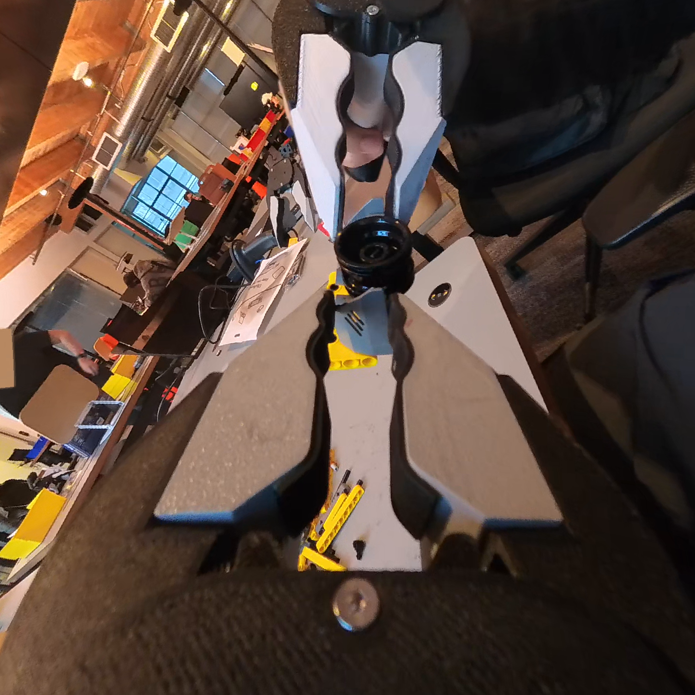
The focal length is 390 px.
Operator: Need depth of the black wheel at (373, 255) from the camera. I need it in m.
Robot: It's 0.148 m away.
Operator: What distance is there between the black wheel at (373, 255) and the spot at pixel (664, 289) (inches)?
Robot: Around 14.1 in, point to point.
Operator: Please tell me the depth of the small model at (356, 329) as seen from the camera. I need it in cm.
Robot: It's about 14.7 cm away.
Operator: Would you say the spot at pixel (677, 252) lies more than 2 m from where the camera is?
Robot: No.
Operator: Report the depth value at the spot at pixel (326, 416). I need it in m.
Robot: Looks like 0.099 m.
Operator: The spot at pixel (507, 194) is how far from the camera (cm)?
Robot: It's about 83.5 cm away.
